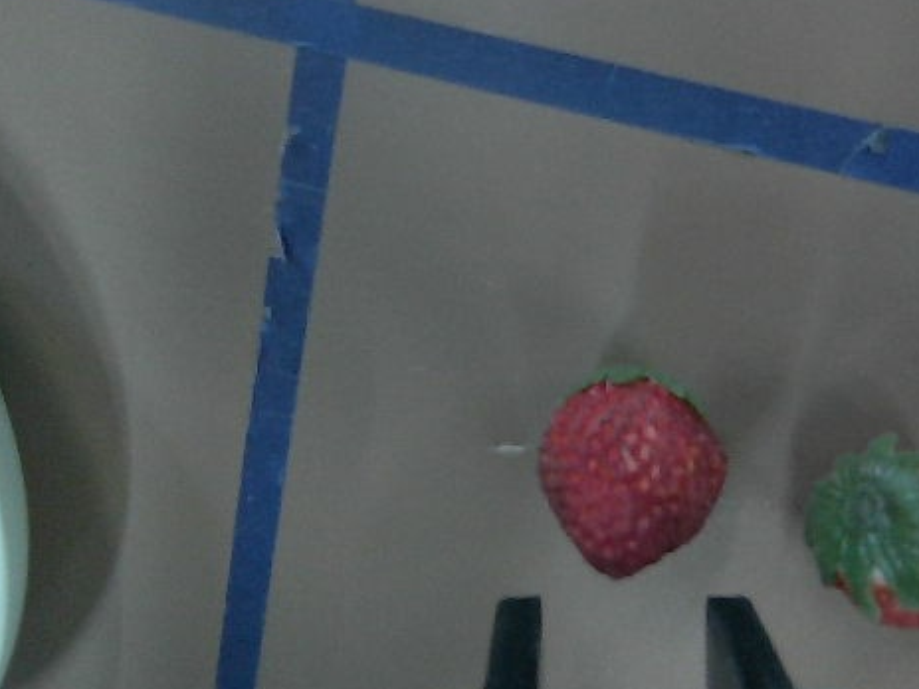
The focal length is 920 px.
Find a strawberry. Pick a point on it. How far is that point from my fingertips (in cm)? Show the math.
Where the fingertips would meet: at (623, 656), depth ≈ 16.0 cm
Strawberry: at (632, 466), depth ≈ 15.8 cm
Forward = object depth − fingertip depth = 15.8 − 16.0 = -0.2 cm
Right of the fingertips ≈ 0.1 cm
Down from the fingertips ≈ -3.4 cm
Distance = √(forward² + right² + down²) = √((-0.2)² + 0.1² + (-3.4)²) = 3.4 cm
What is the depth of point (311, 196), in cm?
17.7
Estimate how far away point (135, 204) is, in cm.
18.3
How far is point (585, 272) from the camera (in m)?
0.173
